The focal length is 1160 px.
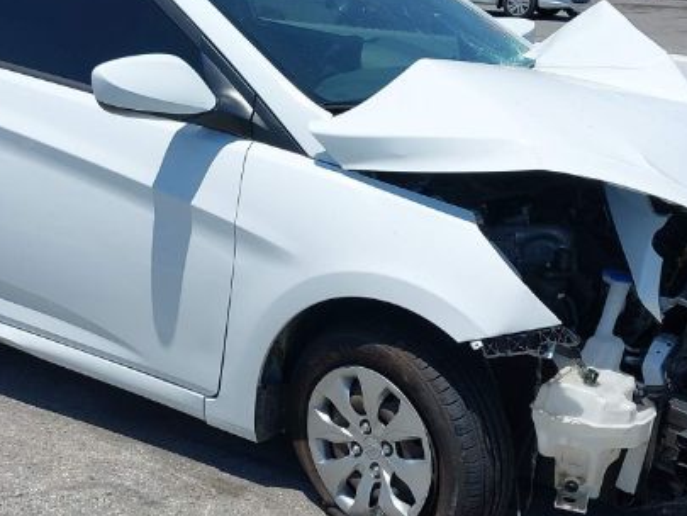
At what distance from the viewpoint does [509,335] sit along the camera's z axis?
302 cm

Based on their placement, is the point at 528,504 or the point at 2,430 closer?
the point at 528,504

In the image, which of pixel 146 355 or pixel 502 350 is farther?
pixel 146 355

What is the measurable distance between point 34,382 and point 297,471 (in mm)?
1196

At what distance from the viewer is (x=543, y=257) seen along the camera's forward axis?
11.0 feet

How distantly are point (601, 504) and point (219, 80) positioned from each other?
1.83 meters

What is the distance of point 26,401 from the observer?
4.26 meters

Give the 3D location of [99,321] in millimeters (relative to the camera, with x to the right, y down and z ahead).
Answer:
(-786, 204, 3682)

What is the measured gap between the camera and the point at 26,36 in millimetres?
3781

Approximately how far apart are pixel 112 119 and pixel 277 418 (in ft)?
3.45

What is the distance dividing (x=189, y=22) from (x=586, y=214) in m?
1.32

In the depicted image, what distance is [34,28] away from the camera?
377cm

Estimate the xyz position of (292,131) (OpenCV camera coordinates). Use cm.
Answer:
(-15, -36, 332)

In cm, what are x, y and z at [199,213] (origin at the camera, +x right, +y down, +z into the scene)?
(-43, -13, 339)

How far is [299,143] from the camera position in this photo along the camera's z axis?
3310 mm

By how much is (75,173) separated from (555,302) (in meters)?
1.52

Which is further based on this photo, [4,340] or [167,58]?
[4,340]

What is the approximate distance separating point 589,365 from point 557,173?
53 cm

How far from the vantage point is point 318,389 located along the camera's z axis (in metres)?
3.39

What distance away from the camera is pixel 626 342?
3354mm

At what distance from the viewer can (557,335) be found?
10.2 ft
